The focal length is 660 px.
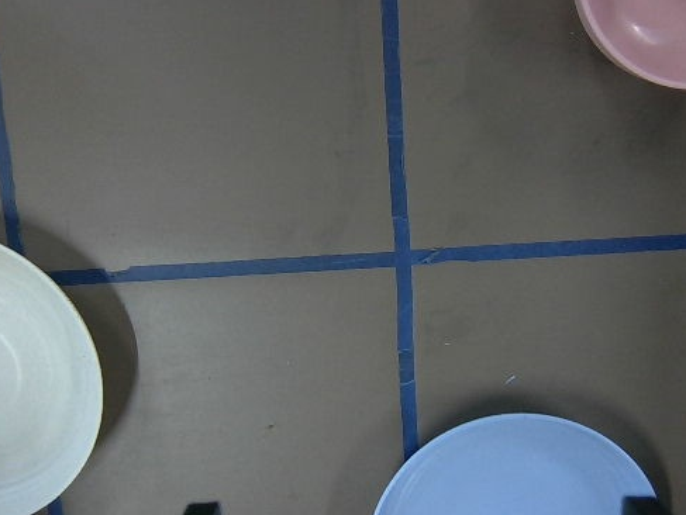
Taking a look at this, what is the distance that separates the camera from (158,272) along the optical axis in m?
0.427

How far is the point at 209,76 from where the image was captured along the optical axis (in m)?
0.408

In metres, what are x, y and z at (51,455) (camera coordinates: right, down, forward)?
(-0.192, 0.131, 0.436)

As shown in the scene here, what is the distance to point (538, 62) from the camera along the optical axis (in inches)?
15.78

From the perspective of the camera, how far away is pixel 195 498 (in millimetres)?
450

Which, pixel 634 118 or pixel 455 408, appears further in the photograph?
pixel 455 408

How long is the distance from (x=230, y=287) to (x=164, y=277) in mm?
43

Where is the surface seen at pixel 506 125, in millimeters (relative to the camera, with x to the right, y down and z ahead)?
(102, -82, 407)

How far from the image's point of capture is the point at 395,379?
0.434 metres

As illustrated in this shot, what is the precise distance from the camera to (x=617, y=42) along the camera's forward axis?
36.9cm

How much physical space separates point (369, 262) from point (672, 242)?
19.6 centimetres

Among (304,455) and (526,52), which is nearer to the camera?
(526,52)

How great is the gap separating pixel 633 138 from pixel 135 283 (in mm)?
329

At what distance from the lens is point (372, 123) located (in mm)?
409

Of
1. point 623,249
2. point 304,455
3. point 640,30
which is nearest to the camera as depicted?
point 640,30

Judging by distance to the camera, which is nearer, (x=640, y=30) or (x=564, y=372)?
(x=640, y=30)

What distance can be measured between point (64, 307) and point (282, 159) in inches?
6.32

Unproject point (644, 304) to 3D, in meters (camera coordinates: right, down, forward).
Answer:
(0.198, 0.031, 0.421)

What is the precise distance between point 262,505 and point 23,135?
0.287 m

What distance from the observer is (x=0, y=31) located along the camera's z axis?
0.408 meters

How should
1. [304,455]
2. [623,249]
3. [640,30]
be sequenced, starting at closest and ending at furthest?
[640,30]
[623,249]
[304,455]

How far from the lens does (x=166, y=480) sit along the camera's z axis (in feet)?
1.470

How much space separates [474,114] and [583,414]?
21.3cm
